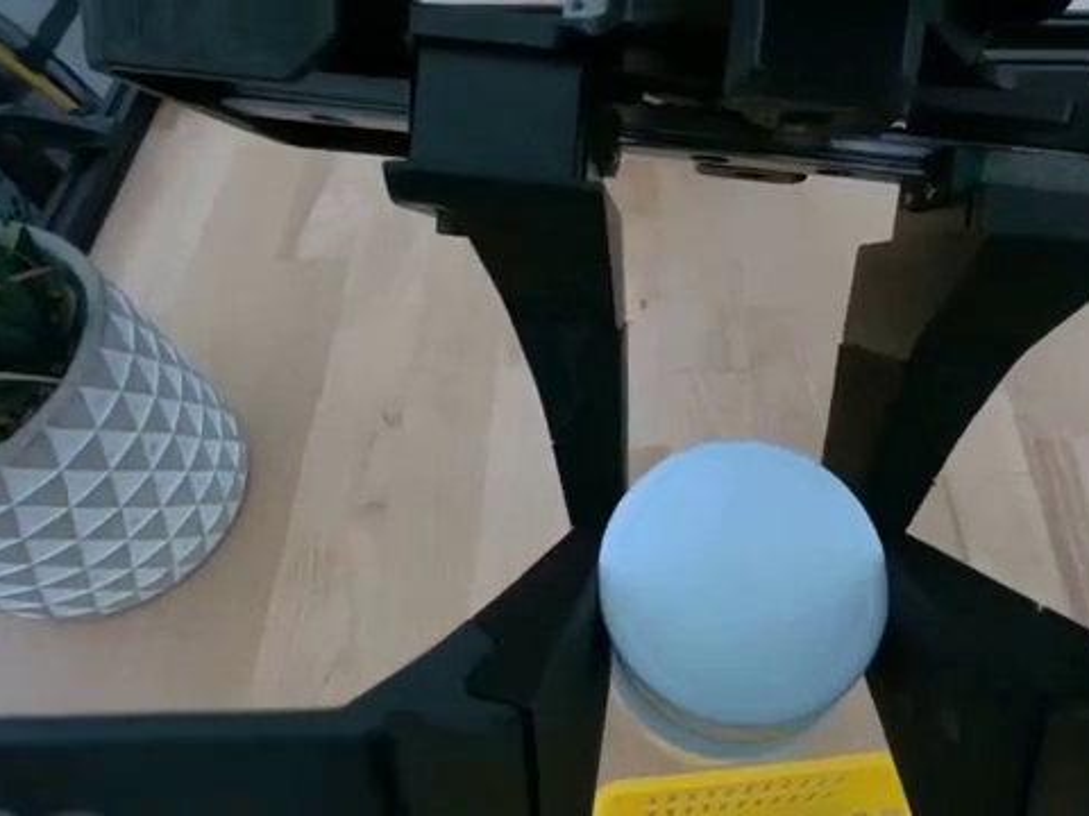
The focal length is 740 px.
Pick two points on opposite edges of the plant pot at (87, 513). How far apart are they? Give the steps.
Physical size ≈ 13.1 cm
Edge pixels: (31, 616), (155, 326)
Size in pixels = √((155 − 31)² + (616 − 326)²) = 315 px
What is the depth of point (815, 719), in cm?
8.4
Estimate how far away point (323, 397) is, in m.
0.395
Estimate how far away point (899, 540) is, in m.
0.096
